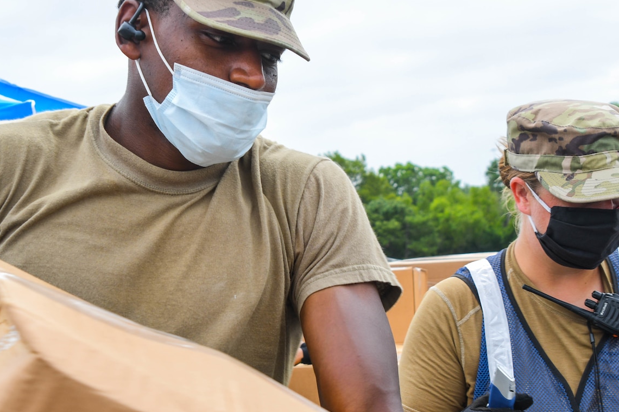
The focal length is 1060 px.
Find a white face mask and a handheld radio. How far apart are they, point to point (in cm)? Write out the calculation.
White face mask: pixel (206, 114), depth: about 125.8 cm
Handheld radio: pixel (615, 316), depth: about 155.0 cm
Offset across the image: about 65.1 cm
Depth offset = 155.0 - 125.8 = 29.2 cm
Total distance = sqrt(offset across the image^2 + depth offset^2) = sqrt(65.1^2 + 29.2^2) = 71.3 cm
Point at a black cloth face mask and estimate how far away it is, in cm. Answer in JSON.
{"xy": [581, 234], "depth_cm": 160.6}
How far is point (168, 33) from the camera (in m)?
1.287
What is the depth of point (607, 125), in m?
1.600
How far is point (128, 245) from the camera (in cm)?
120.9
